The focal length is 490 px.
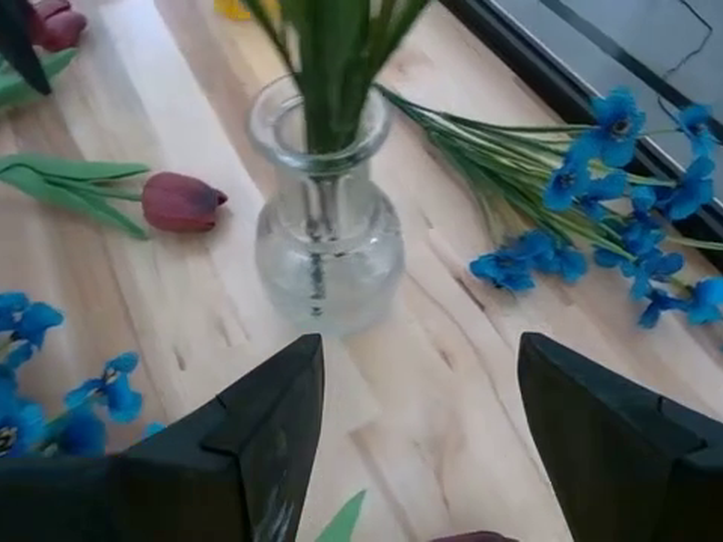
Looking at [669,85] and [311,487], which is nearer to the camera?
[311,487]

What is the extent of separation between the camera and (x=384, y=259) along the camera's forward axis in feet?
0.741

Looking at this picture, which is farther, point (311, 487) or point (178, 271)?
point (178, 271)

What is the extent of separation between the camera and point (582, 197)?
0.278 metres

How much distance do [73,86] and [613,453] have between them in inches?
16.99

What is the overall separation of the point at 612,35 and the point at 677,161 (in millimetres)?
1901

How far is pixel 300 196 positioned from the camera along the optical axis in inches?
7.39

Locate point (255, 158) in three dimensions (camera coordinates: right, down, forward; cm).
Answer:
(-7.3, -7.8, 34.0)

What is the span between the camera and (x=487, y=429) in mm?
248

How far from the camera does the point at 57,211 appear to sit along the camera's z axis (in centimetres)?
31.5

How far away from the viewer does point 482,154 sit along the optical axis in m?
0.316

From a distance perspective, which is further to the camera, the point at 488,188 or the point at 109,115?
the point at 109,115

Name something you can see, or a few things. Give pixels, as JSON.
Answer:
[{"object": "clear glass vase", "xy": [326, 226]}]

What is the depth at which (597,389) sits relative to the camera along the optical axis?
0.076m

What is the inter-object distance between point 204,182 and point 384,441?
0.618 feet

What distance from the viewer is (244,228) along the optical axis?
1.017 ft

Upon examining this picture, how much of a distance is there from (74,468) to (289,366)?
0.051 metres

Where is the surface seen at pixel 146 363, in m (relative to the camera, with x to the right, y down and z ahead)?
(-0.115, 0.050, 0.264)
